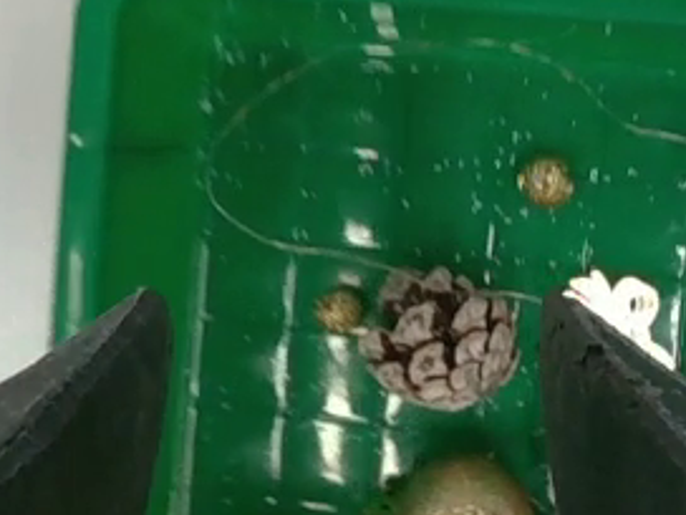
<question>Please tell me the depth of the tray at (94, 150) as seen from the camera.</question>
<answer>23.7cm.</answer>
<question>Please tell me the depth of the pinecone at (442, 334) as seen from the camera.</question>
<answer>25.2cm.</answer>
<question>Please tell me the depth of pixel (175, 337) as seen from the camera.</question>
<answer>29.2cm.</answer>
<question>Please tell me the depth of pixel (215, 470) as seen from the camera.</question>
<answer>29.8cm.</answer>
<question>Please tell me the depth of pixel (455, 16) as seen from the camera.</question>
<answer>23.4cm.</answer>
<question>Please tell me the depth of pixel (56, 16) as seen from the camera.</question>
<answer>29.6cm.</answer>
